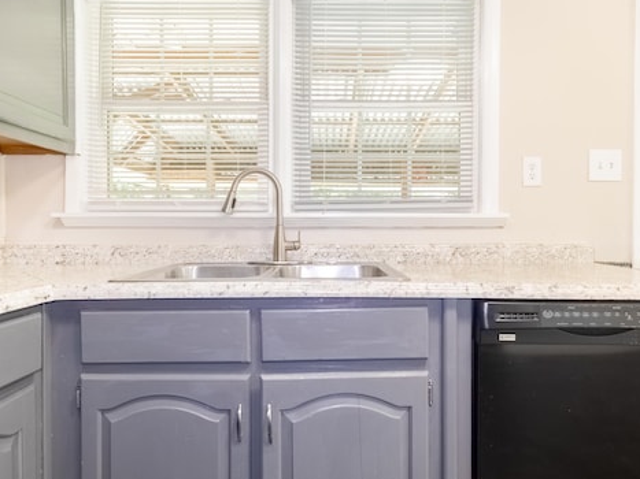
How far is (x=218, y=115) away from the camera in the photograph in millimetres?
1794

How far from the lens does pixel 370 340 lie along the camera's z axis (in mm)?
1163

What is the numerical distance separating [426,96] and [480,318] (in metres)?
0.98

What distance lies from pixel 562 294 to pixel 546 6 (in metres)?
1.23

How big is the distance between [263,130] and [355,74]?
424 mm

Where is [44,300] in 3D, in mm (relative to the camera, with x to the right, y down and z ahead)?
(-663, 147, 1106)

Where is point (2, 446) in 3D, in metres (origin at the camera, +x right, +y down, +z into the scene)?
(-0.70, 0.45, 1.01)

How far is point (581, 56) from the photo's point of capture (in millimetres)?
1730

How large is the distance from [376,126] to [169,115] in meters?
0.82

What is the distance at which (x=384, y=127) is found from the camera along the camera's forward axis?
5.86 ft

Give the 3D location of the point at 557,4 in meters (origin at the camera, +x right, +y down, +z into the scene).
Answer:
(0.92, -0.91, 1.73)

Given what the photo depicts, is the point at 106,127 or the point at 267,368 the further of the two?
the point at 106,127

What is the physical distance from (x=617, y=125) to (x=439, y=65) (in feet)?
2.39

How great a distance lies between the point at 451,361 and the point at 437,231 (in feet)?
2.29

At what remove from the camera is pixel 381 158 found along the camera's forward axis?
1.78 m

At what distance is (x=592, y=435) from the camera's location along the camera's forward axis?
3.69 ft

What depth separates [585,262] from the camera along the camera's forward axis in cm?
172

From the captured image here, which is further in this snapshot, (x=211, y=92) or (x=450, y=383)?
(x=211, y=92)

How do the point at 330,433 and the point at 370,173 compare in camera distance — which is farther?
the point at 370,173

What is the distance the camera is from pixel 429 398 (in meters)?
1.17

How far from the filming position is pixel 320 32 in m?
1.75
